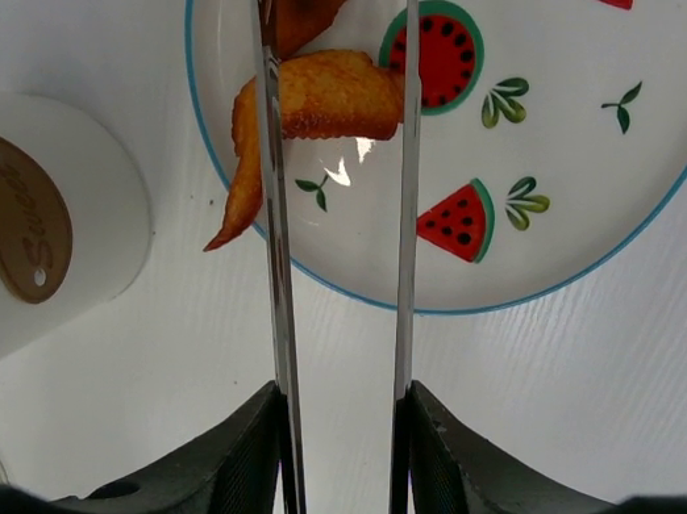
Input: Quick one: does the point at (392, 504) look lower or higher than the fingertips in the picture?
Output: Lower
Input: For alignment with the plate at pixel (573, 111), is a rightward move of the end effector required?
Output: Yes
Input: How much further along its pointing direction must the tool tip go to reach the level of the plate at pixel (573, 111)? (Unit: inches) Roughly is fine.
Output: About 5 inches
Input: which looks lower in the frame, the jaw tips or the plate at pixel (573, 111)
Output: The jaw tips
